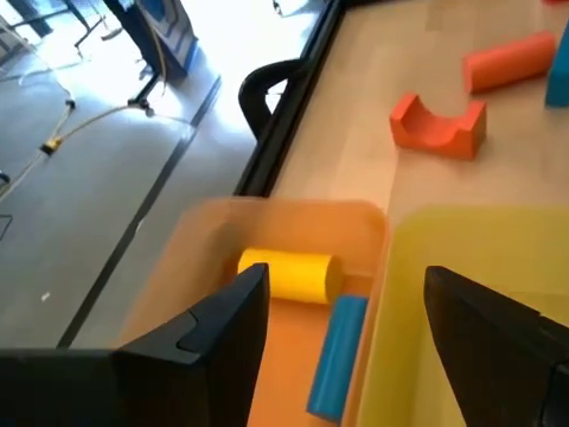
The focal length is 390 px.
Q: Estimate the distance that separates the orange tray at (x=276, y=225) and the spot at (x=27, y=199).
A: About 8.2 ft.
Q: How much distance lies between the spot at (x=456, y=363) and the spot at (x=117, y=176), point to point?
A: It's about 7.2 ft.
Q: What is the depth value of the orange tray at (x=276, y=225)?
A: Its depth is about 0.8 ft.
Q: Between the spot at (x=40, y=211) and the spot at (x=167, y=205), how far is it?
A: They're about 2.9 ft apart.
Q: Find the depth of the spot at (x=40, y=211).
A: Roughly 7.0 ft.
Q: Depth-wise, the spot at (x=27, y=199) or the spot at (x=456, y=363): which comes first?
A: Pretty sure it's the spot at (x=456, y=363).
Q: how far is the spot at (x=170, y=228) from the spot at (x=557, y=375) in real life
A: Best guess: 5.5 ft.
